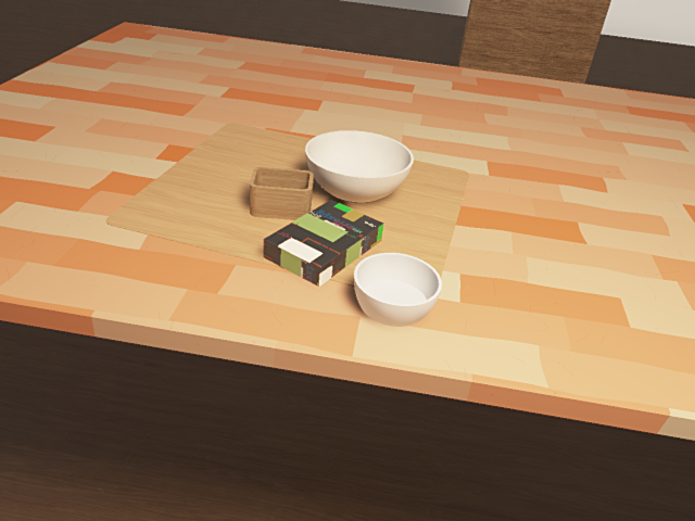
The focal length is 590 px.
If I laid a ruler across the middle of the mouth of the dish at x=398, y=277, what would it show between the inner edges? About 8 cm.
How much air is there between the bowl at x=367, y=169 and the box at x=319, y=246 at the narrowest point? About 2 cm.
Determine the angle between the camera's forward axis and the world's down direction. About 55°.
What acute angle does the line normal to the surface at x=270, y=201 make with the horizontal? About 0°.
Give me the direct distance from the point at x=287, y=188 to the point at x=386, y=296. About 19 cm.
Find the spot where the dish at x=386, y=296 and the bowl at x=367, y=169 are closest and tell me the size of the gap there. About 13 cm.
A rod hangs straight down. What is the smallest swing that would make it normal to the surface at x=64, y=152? About 0°.
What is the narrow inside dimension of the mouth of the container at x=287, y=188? About 5 cm.
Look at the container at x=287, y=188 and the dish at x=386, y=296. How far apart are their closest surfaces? About 14 cm.
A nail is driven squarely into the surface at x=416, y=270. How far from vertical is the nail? About 79°.
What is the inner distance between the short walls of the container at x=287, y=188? About 7 cm.
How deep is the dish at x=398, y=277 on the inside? About 3 cm.
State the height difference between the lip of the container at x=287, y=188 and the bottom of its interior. About 4 cm.
